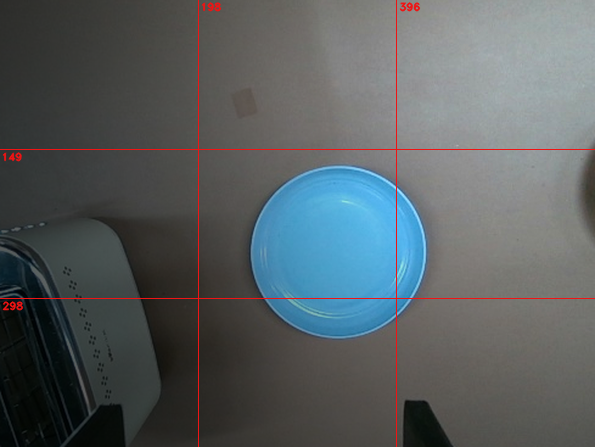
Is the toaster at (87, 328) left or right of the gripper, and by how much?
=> 7.0 inches left, approximately.
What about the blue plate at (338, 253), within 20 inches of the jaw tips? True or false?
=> true
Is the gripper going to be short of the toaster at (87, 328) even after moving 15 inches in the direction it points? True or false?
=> false
